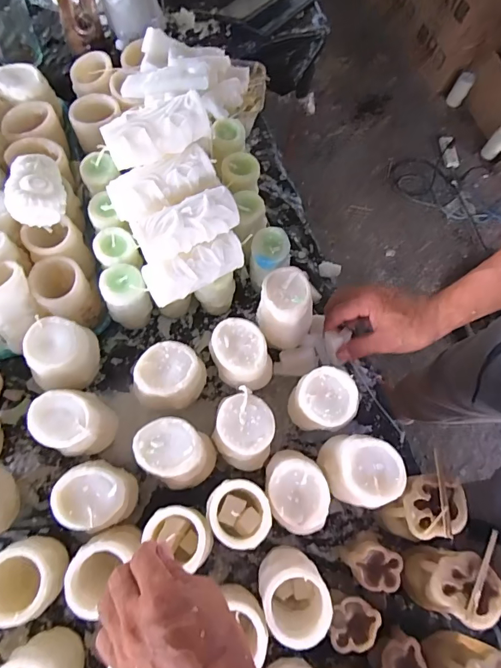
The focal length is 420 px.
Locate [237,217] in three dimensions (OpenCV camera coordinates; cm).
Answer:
(-1.5, -12.6, 44.3)

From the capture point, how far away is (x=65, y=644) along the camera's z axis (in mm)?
396

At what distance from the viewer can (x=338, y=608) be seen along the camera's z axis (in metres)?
0.428

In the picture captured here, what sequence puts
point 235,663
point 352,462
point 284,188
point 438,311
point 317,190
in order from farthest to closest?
point 317,190, point 284,188, point 438,311, point 352,462, point 235,663

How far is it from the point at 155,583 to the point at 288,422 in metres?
0.271

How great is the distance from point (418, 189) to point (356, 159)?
0.832ft

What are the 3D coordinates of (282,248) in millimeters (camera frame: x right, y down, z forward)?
(39, -107, 513)

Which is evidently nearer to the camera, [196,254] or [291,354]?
[196,254]

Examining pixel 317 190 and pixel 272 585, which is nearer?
pixel 272 585

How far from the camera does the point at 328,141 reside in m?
1.561

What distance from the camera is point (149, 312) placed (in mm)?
550

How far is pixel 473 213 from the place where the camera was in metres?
1.498

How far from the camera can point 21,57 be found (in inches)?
25.60

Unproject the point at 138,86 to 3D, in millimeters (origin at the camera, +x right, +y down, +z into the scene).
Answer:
(-161, -358, 580)

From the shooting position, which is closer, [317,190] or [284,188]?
[284,188]

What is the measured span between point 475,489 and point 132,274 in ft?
1.833

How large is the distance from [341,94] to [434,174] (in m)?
0.498

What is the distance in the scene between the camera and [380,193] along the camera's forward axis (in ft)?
4.975

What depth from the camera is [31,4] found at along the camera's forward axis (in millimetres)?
701

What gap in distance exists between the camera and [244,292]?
60.4 centimetres

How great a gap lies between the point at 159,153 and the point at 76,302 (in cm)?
20.6

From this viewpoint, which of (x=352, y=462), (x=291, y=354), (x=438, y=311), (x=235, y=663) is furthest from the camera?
(x=291, y=354)

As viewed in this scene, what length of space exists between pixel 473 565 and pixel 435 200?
136.7 centimetres
